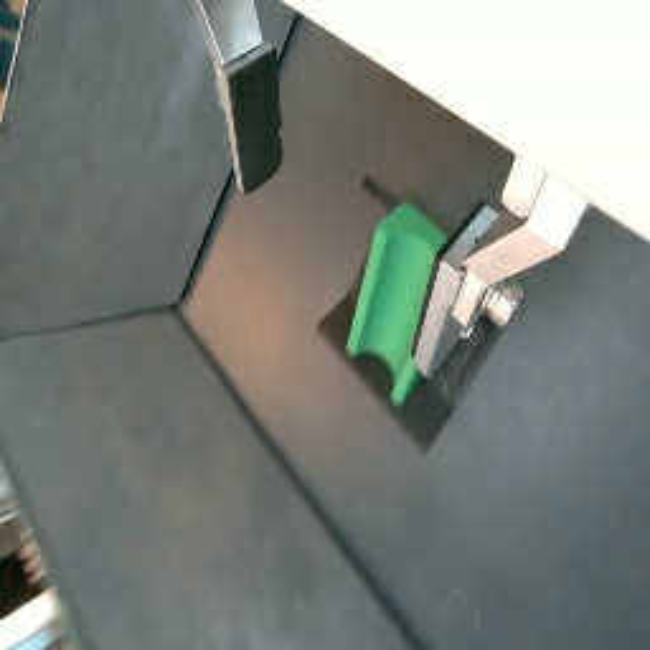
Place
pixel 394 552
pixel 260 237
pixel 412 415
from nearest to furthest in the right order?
pixel 412 415
pixel 394 552
pixel 260 237

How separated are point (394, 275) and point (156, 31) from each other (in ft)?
0.954

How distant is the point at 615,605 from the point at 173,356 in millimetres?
431

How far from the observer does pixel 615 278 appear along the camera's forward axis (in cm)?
27.4

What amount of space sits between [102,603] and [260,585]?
0.458 feet

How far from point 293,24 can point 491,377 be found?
0.314 metres

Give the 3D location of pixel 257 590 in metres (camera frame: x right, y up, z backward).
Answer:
(-0.054, -0.180, -0.356)

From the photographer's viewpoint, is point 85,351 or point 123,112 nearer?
point 123,112

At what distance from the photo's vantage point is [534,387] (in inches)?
11.82

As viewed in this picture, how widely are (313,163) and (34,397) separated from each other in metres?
0.354

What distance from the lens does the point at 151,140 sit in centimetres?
40.5

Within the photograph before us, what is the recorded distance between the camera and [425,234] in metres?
0.262

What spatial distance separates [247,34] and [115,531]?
365 millimetres

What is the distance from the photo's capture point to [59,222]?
16.60 inches

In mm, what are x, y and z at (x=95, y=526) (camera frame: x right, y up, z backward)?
(-212, -144, -374)

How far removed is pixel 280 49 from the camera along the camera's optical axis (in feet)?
1.282

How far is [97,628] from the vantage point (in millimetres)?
341

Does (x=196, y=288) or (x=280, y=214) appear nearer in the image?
(x=280, y=214)

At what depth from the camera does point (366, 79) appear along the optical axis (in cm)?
35.7

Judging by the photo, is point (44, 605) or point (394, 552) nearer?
point (394, 552)

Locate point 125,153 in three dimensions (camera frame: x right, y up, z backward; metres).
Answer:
(-0.198, 0.133, -0.406)

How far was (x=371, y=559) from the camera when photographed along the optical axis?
368 mm

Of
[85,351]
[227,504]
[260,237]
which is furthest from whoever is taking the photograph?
[85,351]
